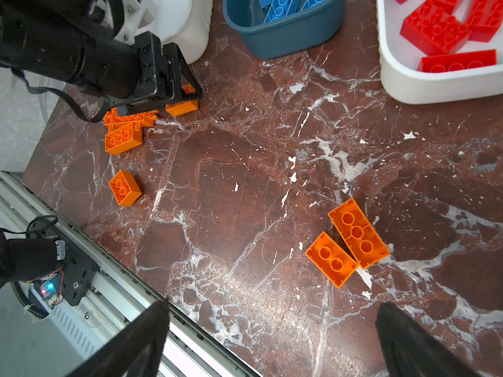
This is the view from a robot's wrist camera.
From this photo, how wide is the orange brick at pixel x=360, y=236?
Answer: 32 mm.
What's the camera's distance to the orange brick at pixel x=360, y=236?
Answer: 225 mm.
